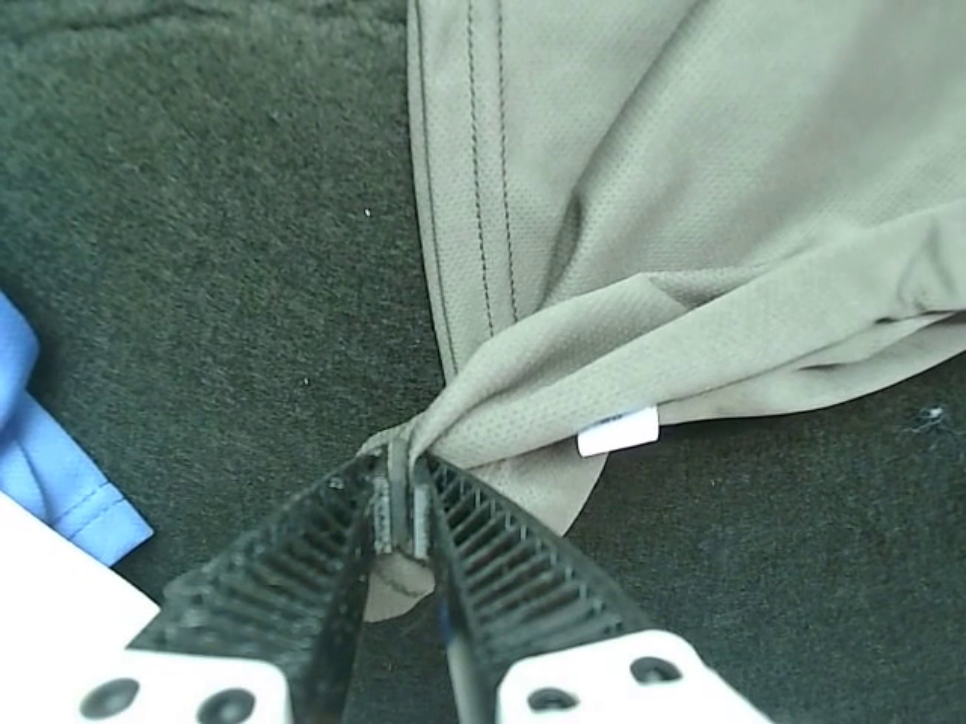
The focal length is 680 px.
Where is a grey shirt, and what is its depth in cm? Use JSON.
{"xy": [679, 227], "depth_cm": 15.3}
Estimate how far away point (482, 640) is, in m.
0.09
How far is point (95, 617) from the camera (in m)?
0.17
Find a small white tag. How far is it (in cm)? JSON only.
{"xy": [619, 435], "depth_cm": 15.0}
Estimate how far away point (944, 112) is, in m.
0.15
